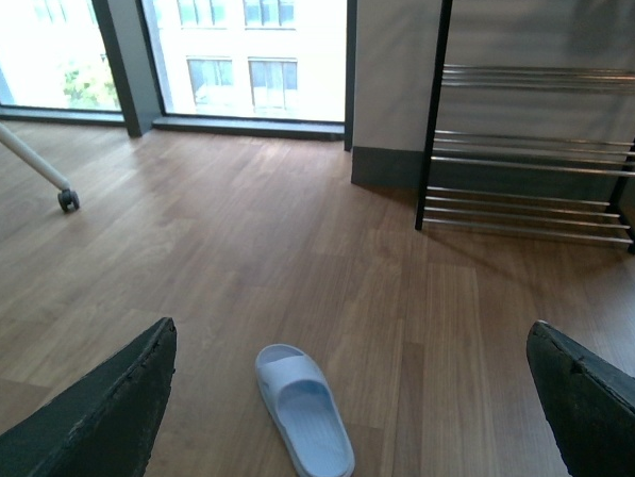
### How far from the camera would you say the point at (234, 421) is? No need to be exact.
0.65 m.

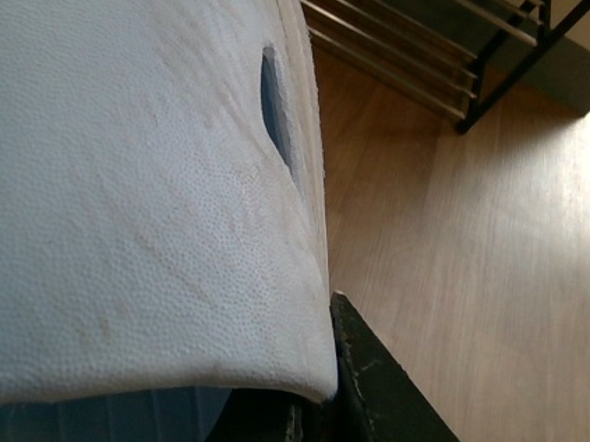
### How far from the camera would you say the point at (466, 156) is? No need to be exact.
0.83 m.

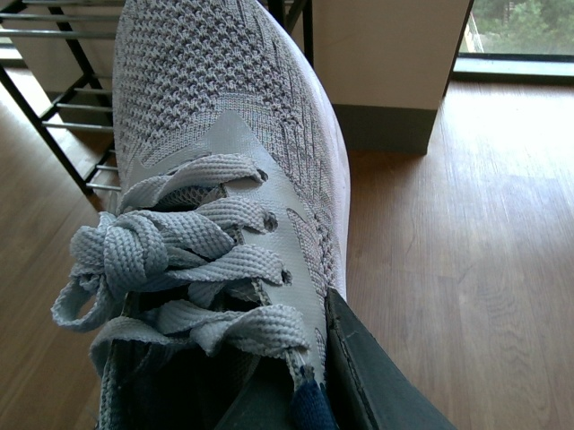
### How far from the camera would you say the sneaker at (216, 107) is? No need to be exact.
0.12 m.

